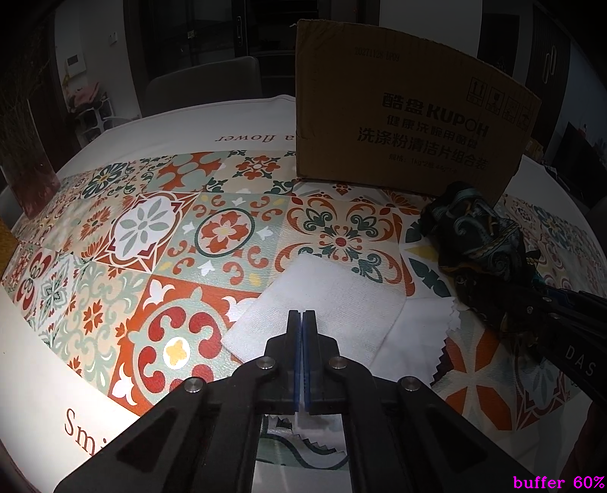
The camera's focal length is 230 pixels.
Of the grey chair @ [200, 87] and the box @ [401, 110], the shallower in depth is the box.
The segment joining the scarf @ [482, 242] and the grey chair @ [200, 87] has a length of 69.7 cm.
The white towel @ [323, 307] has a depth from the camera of 13.4 cm.
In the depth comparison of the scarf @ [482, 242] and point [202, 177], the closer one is the scarf @ [482, 242].
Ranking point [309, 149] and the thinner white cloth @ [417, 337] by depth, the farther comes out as point [309, 149].
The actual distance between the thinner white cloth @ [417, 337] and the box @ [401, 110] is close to 16.5 cm.
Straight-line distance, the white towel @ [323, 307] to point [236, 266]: 6.8 cm.
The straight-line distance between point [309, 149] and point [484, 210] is 15.2 cm.
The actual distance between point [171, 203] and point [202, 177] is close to 4.7 cm.
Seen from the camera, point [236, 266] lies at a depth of 15.9 cm.
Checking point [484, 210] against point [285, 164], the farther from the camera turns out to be point [285, 164].
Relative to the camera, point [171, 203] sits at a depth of 20.8 cm.
